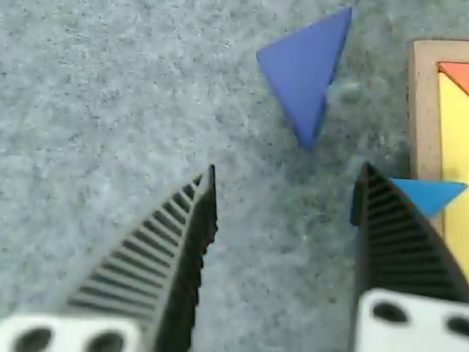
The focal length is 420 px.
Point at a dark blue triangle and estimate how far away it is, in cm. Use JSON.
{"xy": [297, 65], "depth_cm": 18.3}
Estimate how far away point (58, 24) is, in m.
0.200
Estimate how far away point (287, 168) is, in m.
0.182
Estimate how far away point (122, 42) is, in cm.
19.8
